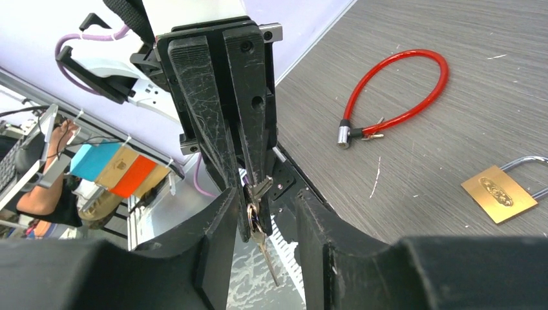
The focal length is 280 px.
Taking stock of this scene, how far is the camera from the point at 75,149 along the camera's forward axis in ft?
2.426

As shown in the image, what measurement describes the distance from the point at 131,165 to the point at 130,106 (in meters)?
0.200

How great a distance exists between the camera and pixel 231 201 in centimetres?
11.9

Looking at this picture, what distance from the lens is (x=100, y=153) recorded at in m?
0.796

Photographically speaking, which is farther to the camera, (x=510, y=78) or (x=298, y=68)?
(x=298, y=68)

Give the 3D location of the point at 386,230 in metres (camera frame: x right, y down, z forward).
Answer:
(0.183, 0.115, 0.441)

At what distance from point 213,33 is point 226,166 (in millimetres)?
75

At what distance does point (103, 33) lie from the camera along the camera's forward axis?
384 mm

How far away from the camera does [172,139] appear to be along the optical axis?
86.6 cm

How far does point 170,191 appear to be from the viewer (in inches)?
34.33

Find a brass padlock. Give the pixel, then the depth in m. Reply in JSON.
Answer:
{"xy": [499, 194], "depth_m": 0.359}

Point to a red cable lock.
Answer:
(400,84)

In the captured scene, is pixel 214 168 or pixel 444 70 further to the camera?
pixel 444 70

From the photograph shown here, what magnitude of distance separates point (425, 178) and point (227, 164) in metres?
0.386

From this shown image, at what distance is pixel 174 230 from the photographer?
8.6cm

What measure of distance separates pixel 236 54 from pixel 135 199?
101.5cm

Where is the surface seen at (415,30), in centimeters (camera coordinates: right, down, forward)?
(30.7, -27.2, 58.6)

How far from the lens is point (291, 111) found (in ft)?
2.349

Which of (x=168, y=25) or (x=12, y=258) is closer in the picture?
(x=12, y=258)
